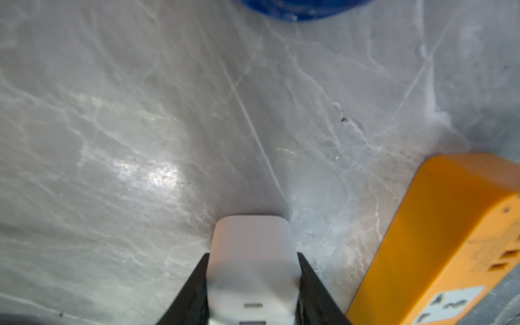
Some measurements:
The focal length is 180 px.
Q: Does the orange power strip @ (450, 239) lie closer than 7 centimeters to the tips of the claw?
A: No
